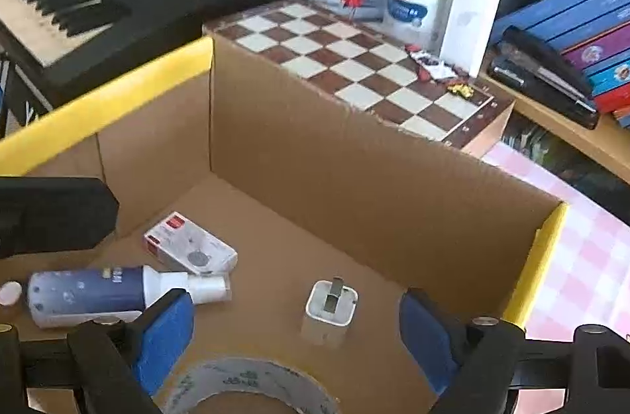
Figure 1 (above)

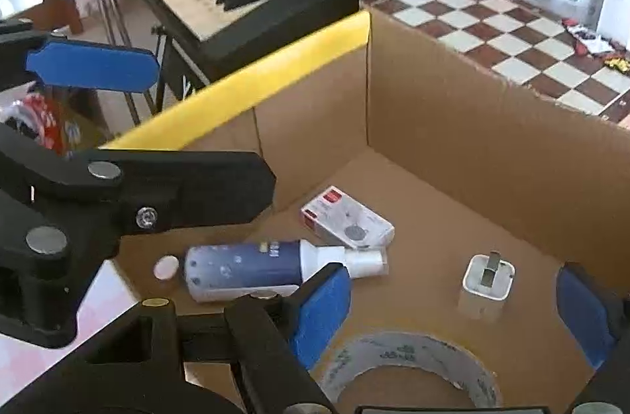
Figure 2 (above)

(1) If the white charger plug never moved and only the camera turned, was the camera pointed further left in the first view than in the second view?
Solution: no
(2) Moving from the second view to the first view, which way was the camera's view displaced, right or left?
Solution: right
